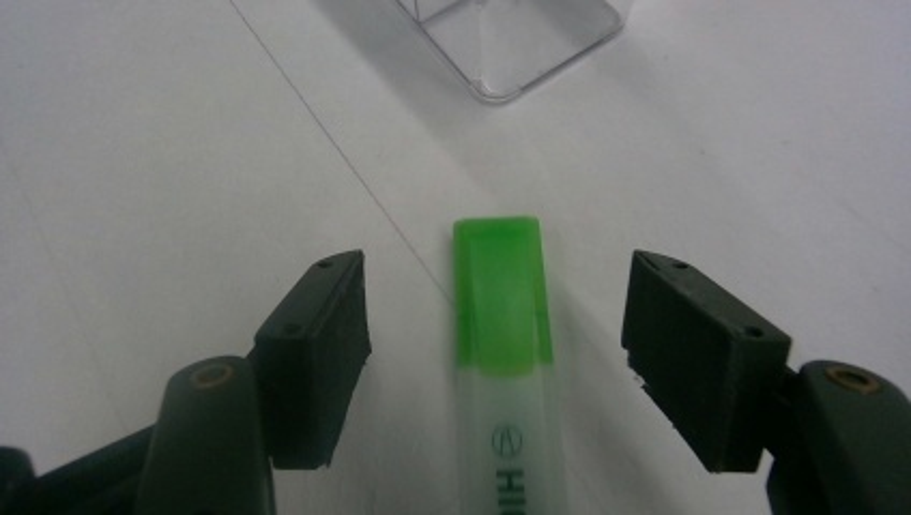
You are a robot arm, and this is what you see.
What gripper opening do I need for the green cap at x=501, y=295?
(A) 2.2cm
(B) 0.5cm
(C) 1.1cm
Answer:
(A) 2.2cm
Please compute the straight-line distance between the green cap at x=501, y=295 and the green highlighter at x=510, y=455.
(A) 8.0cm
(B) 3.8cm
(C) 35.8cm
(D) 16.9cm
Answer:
(B) 3.8cm
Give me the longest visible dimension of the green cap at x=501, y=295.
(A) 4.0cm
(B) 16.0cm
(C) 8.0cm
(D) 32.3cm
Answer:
(A) 4.0cm
